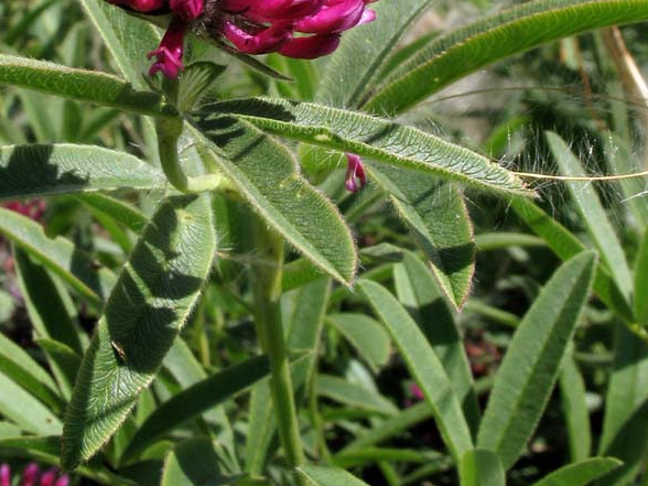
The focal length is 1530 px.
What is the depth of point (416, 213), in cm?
16.5
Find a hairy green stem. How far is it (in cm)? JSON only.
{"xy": [279, 362], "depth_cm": 18.9}
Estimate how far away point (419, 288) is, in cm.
22.0
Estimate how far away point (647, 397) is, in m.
0.225
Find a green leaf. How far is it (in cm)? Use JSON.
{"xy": [373, 141], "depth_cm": 15.9}
